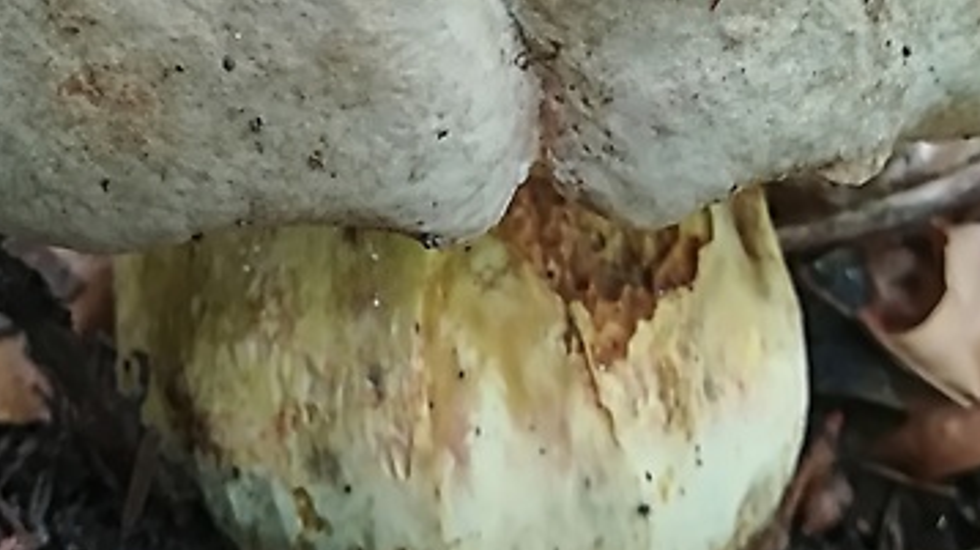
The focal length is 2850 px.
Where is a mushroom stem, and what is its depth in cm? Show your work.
Pixel: (480, 414)
Endpoints: (146, 398), (803, 430)
Apparent span = sqrt((803 - 146)^2 + (430 - 398)^2) = 658 px
Actual span ≈ 6.7 cm
Distance = focal length * actual span / apparent span = 2850 * 6.7 / 658 = 29.0 cm
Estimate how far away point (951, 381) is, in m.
0.33
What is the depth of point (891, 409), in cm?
33.3
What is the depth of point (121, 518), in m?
0.31
